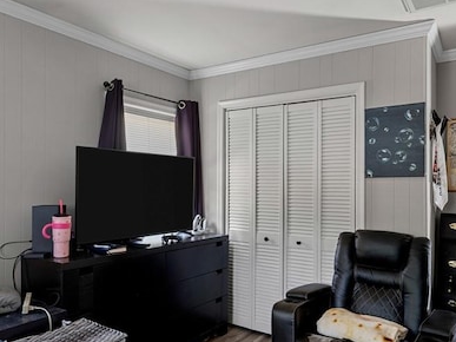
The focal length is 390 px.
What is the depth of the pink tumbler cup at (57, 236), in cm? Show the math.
Edge pixels: (56, 215), (56, 259)
Real size ≈ 28.2 cm
Apparent size = 259 − 215 = 44 px
Depth = focal length × real size / apparent size = 390 × 28.2 / 44 = 250.0 cm
